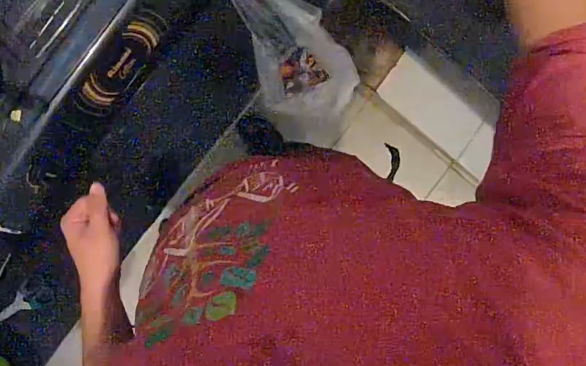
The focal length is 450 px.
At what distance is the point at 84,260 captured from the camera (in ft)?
1.531

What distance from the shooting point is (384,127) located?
5.137 ft

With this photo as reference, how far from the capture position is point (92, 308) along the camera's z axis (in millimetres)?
462

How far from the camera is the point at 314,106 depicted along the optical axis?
0.722 m

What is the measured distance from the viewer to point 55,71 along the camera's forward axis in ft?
1.766
